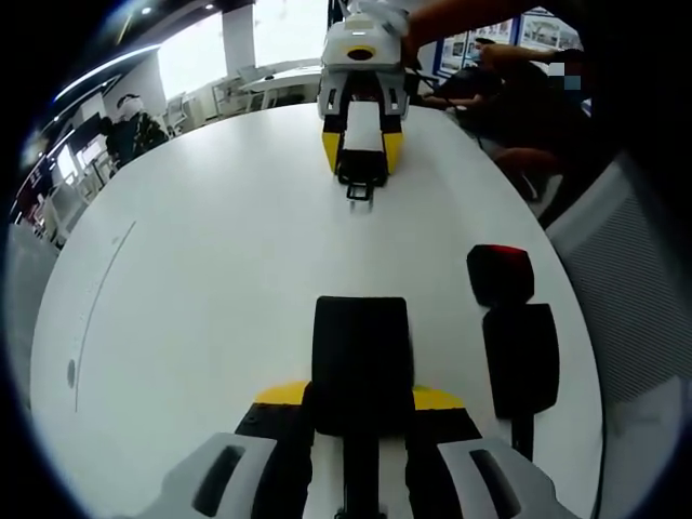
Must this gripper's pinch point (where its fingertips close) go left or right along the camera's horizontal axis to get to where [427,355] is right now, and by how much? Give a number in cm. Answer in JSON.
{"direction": "right", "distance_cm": 4.2}

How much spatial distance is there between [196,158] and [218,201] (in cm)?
21.1

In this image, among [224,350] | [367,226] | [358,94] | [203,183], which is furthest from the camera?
[203,183]

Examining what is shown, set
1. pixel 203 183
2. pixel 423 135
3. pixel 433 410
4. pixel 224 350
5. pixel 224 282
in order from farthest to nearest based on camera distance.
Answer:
1. pixel 423 135
2. pixel 203 183
3. pixel 224 282
4. pixel 224 350
5. pixel 433 410

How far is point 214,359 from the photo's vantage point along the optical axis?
12.8 cm

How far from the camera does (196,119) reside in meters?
2.485

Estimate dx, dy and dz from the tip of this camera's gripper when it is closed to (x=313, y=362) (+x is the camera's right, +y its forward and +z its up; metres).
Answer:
(-0.024, -0.013, 0.017)

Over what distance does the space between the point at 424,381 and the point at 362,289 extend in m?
0.075

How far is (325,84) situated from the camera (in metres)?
0.185

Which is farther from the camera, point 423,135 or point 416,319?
point 423,135

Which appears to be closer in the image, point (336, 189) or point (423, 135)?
point (336, 189)

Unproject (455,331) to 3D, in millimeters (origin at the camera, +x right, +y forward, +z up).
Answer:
(68, 143, -38)

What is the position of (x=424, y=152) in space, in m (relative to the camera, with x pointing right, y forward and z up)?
(0.098, 0.285, 0.176)

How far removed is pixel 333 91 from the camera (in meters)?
0.191

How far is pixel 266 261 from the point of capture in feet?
0.570

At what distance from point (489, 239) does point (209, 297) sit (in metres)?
0.253

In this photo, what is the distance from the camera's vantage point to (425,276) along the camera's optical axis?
0.168m

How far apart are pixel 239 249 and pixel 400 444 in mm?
191

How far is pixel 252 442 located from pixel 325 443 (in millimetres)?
69

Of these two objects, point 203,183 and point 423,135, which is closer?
point 203,183

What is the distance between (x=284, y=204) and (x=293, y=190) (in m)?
0.024

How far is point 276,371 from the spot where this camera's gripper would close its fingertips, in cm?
5.4

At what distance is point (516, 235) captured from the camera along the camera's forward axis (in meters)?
0.198

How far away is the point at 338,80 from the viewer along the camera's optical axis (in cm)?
18.2

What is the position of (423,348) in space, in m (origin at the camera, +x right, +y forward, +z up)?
(0.043, 0.137, -0.047)

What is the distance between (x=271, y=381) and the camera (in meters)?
0.123

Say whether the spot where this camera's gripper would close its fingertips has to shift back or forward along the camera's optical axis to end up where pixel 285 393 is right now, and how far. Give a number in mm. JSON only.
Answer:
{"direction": "back", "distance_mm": 27}
